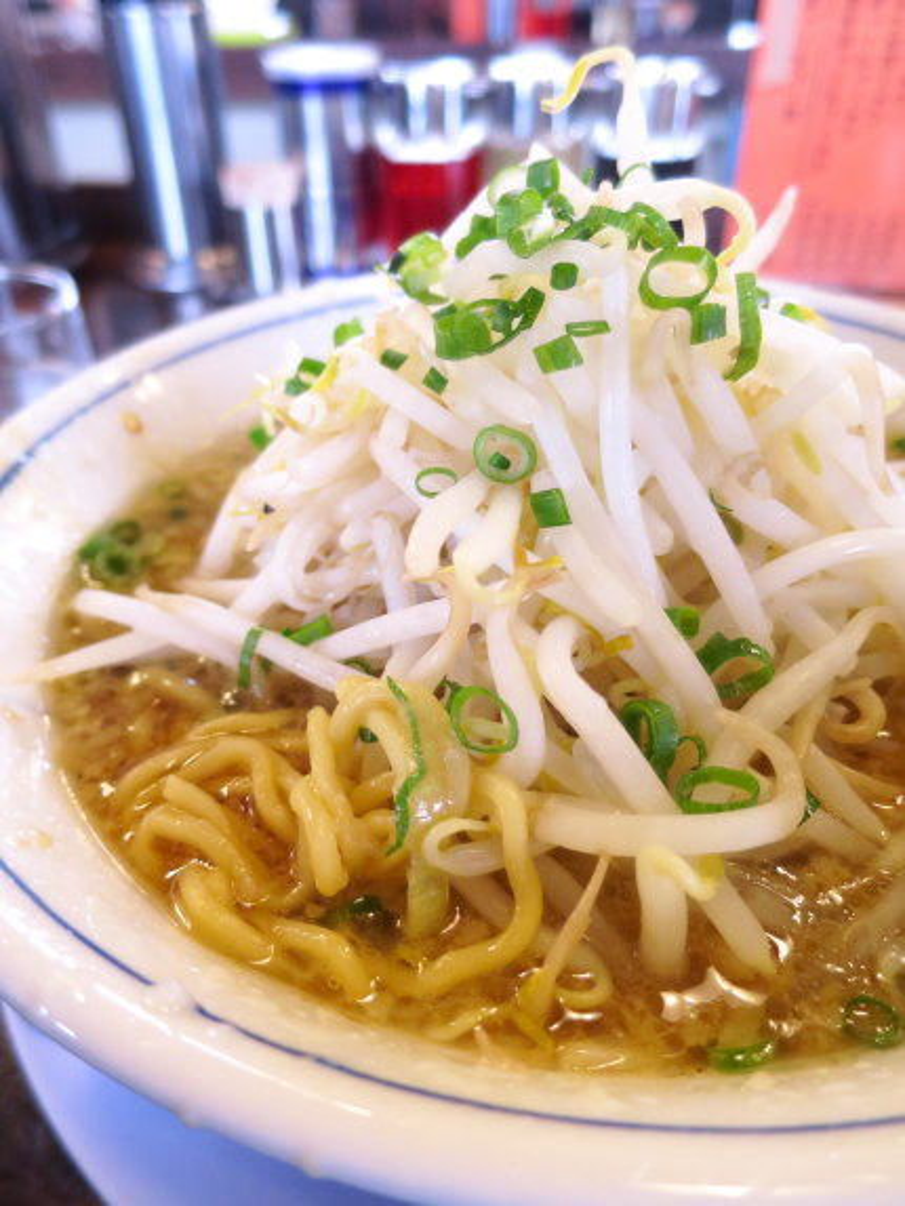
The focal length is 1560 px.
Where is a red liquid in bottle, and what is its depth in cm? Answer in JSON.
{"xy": [424, 196], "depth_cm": 64.2}
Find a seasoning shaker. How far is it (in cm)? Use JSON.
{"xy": [329, 148], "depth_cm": 66.4}
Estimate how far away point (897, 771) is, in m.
0.396
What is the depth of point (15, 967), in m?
0.340
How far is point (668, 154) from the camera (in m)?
0.607
